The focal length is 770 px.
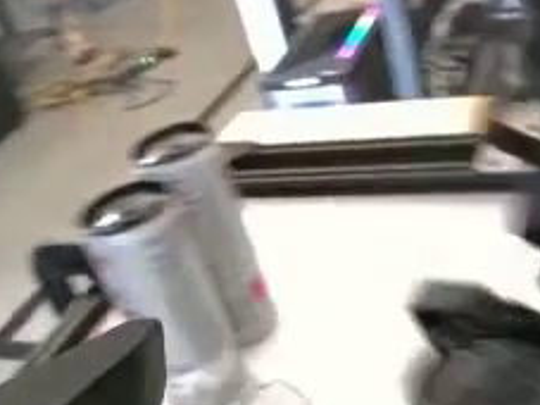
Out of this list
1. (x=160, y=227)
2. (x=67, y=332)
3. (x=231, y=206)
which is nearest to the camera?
(x=160, y=227)

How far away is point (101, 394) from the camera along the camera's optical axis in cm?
8.6

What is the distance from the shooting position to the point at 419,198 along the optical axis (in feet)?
2.115

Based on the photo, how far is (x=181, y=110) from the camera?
355.1cm

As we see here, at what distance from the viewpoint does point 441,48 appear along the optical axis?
78.43 inches

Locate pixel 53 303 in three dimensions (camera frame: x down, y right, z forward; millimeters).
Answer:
(89, -188, 693)

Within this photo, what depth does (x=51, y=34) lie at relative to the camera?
4.814m

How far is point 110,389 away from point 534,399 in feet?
0.524

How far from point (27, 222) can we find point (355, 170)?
2571 mm

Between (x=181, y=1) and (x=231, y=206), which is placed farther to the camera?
(x=181, y=1)

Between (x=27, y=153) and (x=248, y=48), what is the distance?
1.195m

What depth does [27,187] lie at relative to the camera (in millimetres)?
3344

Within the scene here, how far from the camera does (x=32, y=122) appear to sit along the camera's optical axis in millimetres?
3981

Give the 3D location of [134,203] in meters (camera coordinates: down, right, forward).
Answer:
(0.001, -0.077, 0.453)

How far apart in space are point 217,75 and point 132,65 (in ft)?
2.190

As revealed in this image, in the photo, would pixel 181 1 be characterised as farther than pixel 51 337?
Yes

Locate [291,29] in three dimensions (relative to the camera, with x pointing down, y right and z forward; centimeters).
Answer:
(-60.3, 8.0, 272.3)

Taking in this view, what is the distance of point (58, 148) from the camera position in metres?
3.586

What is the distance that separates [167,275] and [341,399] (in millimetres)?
138

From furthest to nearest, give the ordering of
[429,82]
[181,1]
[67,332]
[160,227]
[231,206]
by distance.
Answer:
[181,1], [429,82], [67,332], [231,206], [160,227]

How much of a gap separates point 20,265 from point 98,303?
2.266 metres

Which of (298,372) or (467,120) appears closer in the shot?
(298,372)

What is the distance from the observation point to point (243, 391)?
50.4 cm
